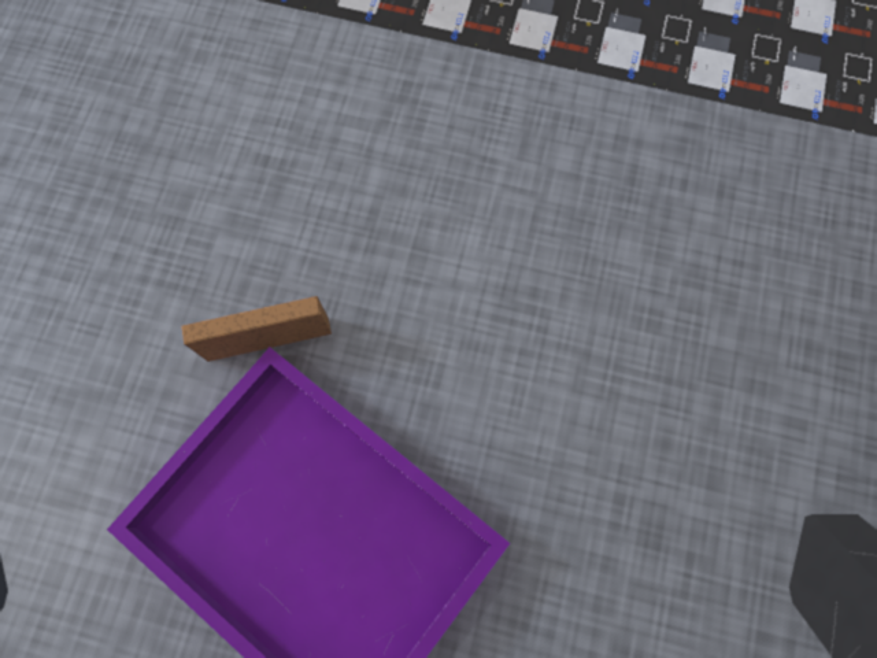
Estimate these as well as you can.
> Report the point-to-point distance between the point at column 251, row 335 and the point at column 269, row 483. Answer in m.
0.082
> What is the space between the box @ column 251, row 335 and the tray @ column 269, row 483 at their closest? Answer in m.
0.006
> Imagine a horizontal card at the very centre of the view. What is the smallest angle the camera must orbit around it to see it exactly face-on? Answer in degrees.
16
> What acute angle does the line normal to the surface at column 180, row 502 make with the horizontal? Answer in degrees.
90
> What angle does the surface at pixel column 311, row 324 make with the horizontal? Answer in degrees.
90
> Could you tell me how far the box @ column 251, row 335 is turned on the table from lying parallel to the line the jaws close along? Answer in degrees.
13
